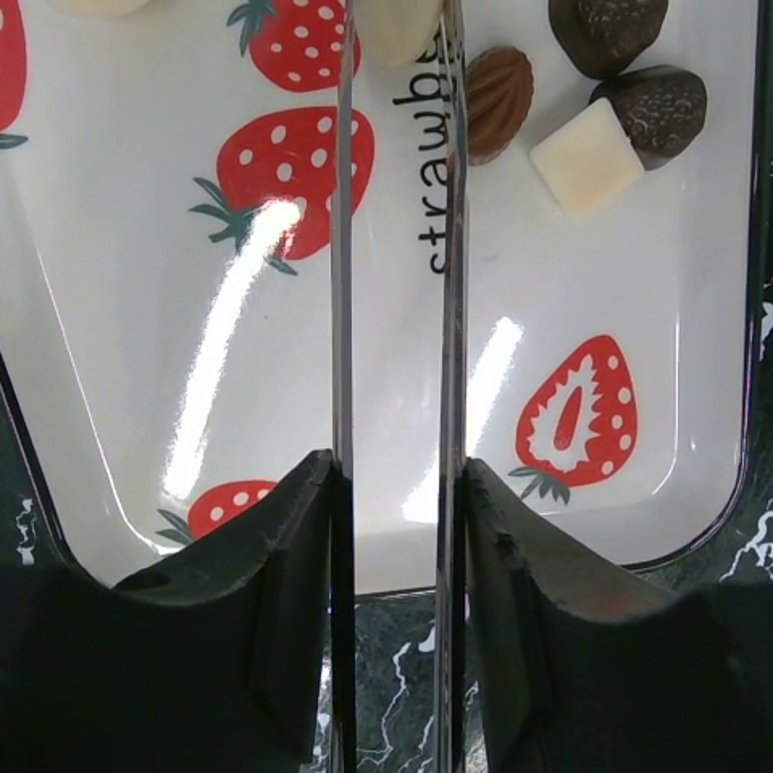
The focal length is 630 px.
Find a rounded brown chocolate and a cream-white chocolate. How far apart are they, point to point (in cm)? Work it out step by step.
Rounded brown chocolate: pixel (501, 87), depth ≈ 18.7 cm
Cream-white chocolate: pixel (588, 162), depth ≈ 19.3 cm
Gap in the image plane ≈ 3.4 cm
Depth gap = 19.3 − 18.7 = 0.6 cm
Total distance = √(gap in the image plane² + depth gap²) = √(3.4² + 0.6²) = 3.5 cm
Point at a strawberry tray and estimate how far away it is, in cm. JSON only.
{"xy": [128, 162], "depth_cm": 20.6}
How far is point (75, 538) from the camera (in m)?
0.24
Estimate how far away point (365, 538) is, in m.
0.25
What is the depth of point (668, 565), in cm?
26.4
